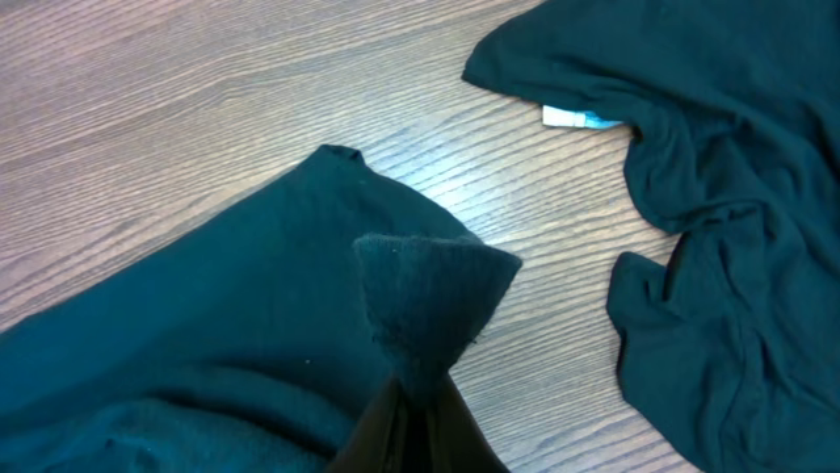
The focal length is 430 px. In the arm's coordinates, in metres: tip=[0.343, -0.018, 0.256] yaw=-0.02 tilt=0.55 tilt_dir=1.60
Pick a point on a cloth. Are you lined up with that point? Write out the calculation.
Cloth: at (710, 71)
Spot straight below the gripper: (428, 316)
Gap right in the image ~ 0.225 m
Gap up in the image ~ 0.195 m
Image right, in the arm's axes = (cos(yaw), sin(yaw)) = (cos(-0.02), sin(-0.02)) = (1.000, -0.020)
Image up, in the arm's axes = (-sin(yaw), cos(yaw)) = (0.020, 1.000)
Move = gap right * image right + gap up * image up = 0.225 * (1.000, -0.020) + 0.195 * (0.020, 1.000) = (0.229, 0.191) m
Goal = tip + move = (0.343, -0.018) + (0.229, 0.191) = (0.572, 0.173) m
Length of the move = sqrt(0.229**2 + 0.191**2) = 0.298 m
Lined up (within 0.02 m)? 0.298 >= 0.02, so no
